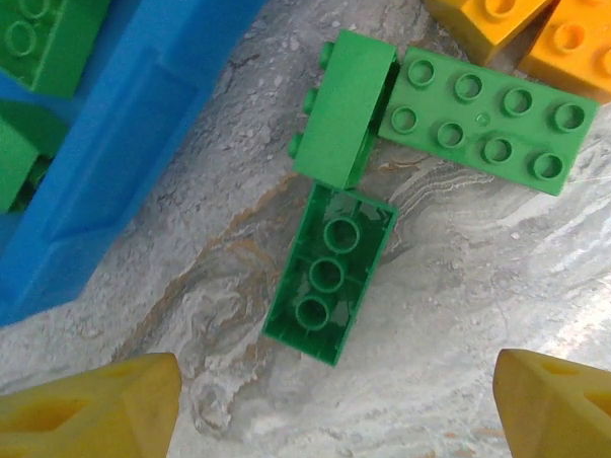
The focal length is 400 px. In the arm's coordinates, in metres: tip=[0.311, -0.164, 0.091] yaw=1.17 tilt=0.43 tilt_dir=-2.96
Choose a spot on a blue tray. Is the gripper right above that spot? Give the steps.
Blue tray: at (132, 112)
Spot straight below the gripper: (378, 292)
Gap right in the image ≈ -0.068 m
Gap up in the image ≈ 0.067 m
Image right, in the arm's axes = (cos(yaw), sin(yaw)) = (cos(1.17), sin(1.17)) = (0.390, 0.921)
Image up, in the arm's axes = (-sin(yaw), cos(yaw)) = (-0.921, 0.390)
Move = gap right × image right + gap up × image up = -0.068 × (0.390, 0.921) + 0.067 × (-0.921, 0.390) = (-0.088, -0.036) m
Goal = tip + move = (0.311, -0.164) + (-0.088, -0.036) = (0.223, -0.200) m
Distance to move = √((-0.088)² + (-0.036)²) = 0.095 m
Lined up (within 0.02 m)? 0.095 ≥ 0.02, so no
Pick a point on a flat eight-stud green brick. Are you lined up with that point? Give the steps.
Flat eight-stud green brick: at (486, 122)
Spot straight below the gripper: (378, 292)
Gap right in the image ≈ 0.038 m
Gap up in the image ≈ 0.064 m
Image right, in the arm's axes = (cos(yaw), sin(yaw)) = (cos(1.17), sin(1.17)) = (0.390, 0.921)
Image up, in the arm's axes = (-sin(yaw), cos(yaw)) = (-0.921, 0.390)
Move = gap right × image right + gap up × image up = 0.038 × (0.390, 0.921) + 0.064 × (-0.921, 0.390) = (-0.044, 0.060) m
Goal = tip + move = (0.311, -0.164) + (-0.044, 0.060) = (0.267, -0.104) m
Distance to move = √((-0.044)² + 0.060²) = 0.074 m
Lined up (within 0.02 m)? 0.074 ≥ 0.02, so no
